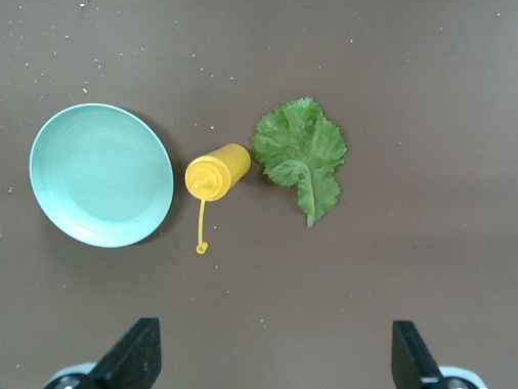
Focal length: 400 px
1. Approaching the lettuce at x=303, y=155 to sweep it apart from the bottle at x=216, y=173: come at it from the right or left, in camera terms?
Left
2. If a laser dot intended for the lettuce at x=303, y=155 fell on the bottle at x=216, y=173, would the dot be off to the right or left of where it should be?
Left
